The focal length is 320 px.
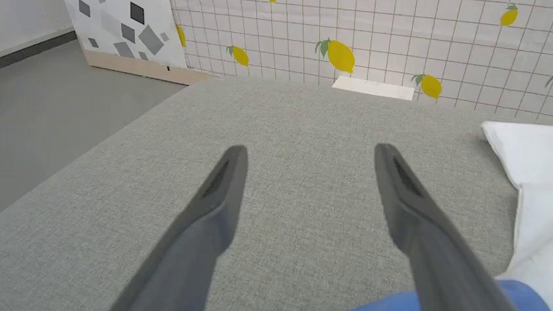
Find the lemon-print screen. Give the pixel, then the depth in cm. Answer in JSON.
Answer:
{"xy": [404, 5], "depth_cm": 75.1}

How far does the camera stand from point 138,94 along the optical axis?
4.054ft

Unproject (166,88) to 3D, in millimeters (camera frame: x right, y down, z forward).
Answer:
(-425, -263, 1257)

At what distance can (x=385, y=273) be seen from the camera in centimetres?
20.6

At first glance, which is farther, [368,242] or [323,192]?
[323,192]

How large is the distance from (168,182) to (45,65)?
1655mm

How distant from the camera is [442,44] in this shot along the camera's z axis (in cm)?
76.4

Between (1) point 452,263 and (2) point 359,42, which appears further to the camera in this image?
(2) point 359,42

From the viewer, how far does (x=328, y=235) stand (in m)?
0.24

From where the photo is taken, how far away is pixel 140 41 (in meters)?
1.22

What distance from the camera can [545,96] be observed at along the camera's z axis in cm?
72.9

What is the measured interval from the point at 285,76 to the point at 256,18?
198 millimetres

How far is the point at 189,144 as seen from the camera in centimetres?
35.0

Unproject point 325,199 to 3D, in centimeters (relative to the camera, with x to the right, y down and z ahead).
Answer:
(4.0, 3.6, 26.6)

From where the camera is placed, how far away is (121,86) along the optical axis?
130.8 centimetres

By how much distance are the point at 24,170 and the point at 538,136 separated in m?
1.15

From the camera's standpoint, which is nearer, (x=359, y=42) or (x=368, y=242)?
(x=368, y=242)

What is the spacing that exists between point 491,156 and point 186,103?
0.36m
